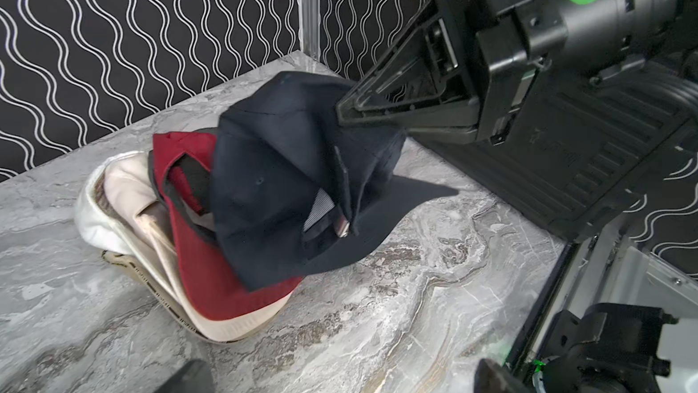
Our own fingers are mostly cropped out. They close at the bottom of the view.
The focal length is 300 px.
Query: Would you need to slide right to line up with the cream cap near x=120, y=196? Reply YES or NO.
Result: NO
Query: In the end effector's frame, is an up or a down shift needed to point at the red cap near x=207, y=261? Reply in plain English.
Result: To aim directly at the red cap near x=207, y=261, the end effector must shift, in its own frame, down.
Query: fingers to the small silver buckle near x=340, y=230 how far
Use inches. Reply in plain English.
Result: Measured at the fingertips, my distance to the small silver buckle near x=340, y=230 is 5.0 in.
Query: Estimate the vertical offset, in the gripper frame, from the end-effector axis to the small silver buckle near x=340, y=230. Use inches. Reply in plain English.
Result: The gripper's vertical error to the small silver buckle near x=340, y=230, expressed in its own frame, is 0.9 in down.
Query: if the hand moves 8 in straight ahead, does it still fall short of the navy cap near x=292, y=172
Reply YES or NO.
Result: NO
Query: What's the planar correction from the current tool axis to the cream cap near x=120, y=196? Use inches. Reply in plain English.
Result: The alignment correction needed for the cream cap near x=120, y=196 in the gripper's own frame is 9.4 in left and 1.9 in down.
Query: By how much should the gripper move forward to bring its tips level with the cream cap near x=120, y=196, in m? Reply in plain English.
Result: Measured along the approach axis, the fingertips are short of the cream cap near x=120, y=196 by 0.231 m.
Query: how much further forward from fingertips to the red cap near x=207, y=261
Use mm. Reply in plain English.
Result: Only counting the approach direction, the red cap near x=207, y=261 is forward of the fingertip plane by 180 mm.
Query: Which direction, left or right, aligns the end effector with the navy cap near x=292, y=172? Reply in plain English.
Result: Compared with the jaws, the navy cap near x=292, y=172 is off to the left.
